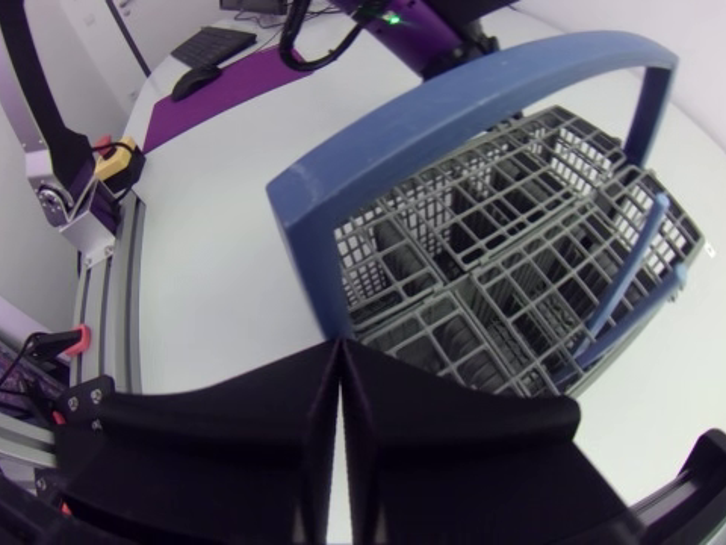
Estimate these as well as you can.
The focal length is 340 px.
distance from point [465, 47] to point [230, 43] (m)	0.797
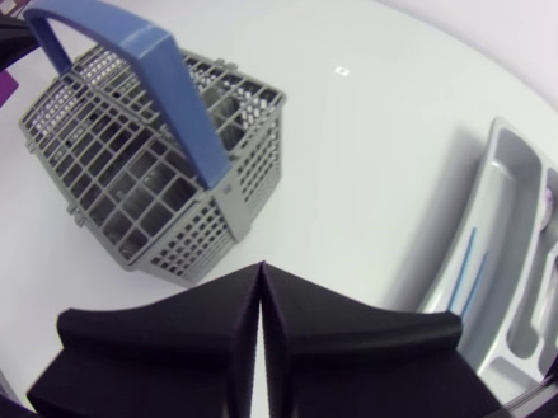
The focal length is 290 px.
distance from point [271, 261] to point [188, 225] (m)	0.113
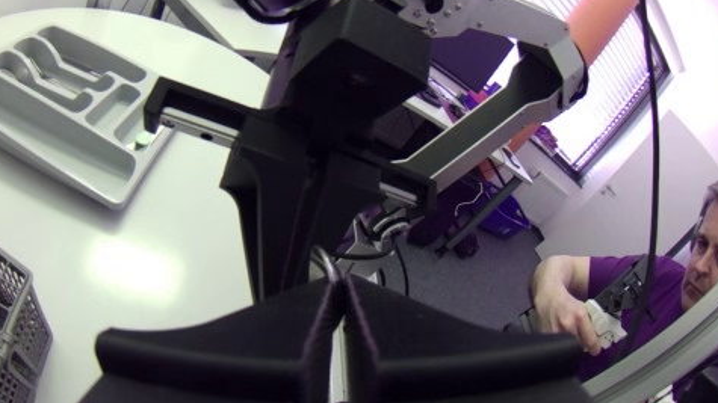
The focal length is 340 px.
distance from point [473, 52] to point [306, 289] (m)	1.911
